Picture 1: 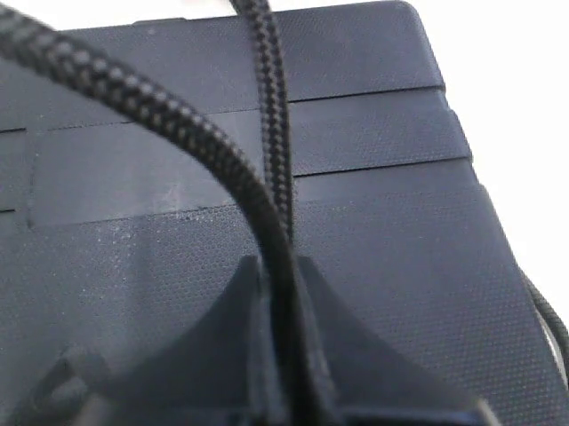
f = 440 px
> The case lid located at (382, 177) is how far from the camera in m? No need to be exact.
around 0.18 m
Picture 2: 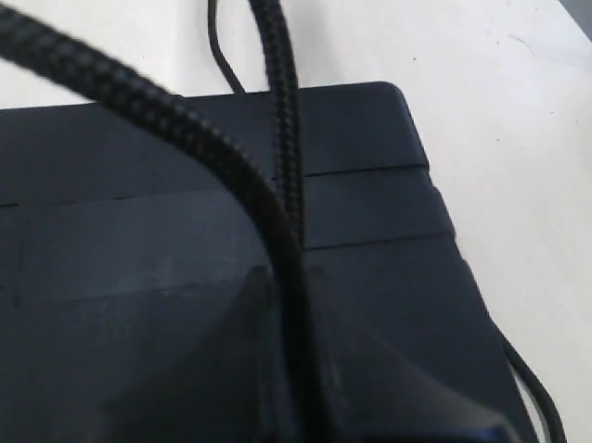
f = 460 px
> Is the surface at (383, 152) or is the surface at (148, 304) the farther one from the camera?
the surface at (383, 152)
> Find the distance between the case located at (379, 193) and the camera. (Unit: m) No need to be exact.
around 0.20 m
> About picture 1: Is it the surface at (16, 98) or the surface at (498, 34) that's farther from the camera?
the surface at (498, 34)
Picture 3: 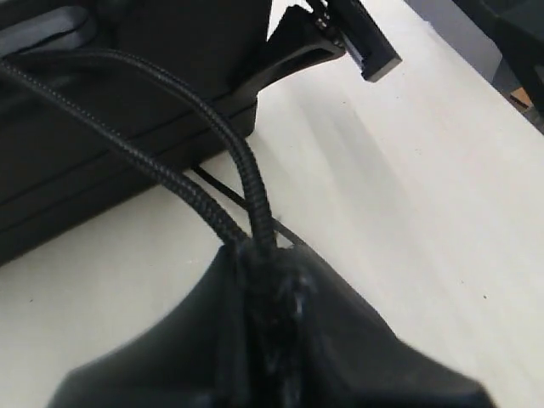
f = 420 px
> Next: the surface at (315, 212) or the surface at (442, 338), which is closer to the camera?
the surface at (442, 338)
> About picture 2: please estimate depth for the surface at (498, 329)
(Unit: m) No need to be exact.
around 0.24 m
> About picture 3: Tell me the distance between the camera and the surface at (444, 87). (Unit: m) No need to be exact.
around 0.38 m
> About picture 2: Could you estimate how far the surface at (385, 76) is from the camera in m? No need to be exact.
around 0.33 m
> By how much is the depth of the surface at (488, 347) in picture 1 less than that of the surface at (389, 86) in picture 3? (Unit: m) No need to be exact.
0.24 m
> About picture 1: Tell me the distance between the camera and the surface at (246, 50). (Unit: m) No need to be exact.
around 0.20 m
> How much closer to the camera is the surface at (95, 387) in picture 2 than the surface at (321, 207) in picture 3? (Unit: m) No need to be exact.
0.17 m
